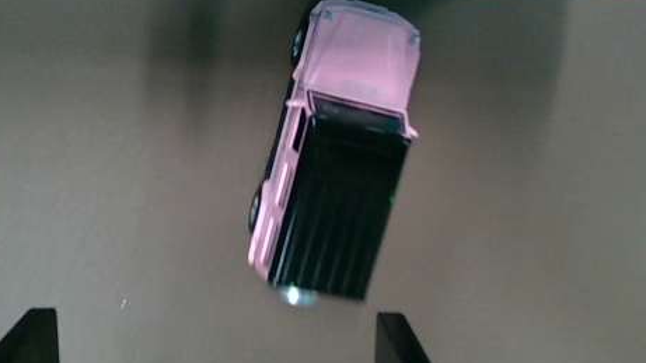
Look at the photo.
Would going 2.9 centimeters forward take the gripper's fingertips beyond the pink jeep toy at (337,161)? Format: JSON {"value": false}
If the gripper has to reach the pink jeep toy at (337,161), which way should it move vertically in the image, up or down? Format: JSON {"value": "up"}
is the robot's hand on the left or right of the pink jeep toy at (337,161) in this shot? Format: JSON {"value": "left"}
